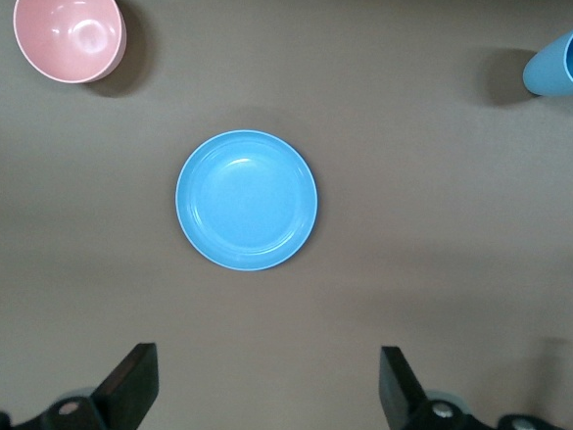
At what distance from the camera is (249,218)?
1.816 ft

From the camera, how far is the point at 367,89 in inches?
20.64

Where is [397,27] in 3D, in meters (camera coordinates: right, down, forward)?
(0.151, -0.255, 0.511)

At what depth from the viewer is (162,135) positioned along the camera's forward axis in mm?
548

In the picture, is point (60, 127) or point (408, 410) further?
point (60, 127)

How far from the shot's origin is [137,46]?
53.2 centimetres

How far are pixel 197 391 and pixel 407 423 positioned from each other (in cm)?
57.9

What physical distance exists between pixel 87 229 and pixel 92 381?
0.816ft

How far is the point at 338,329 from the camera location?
0.58 meters

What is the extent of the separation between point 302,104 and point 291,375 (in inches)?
16.23

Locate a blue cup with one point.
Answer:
(569, 64)

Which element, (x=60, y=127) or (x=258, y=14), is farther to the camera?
(x=60, y=127)

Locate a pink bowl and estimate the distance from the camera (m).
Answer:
[69,30], 0.519 m

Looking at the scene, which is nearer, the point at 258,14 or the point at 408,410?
the point at 408,410

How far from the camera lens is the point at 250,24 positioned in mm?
520

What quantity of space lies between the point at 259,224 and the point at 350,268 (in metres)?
0.15

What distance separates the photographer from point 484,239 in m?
0.55

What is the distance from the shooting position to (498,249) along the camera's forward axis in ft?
1.79

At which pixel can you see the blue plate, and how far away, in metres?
[245, 199], 0.550 metres

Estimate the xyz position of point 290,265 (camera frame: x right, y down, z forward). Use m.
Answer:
(0.006, 0.076, 0.566)
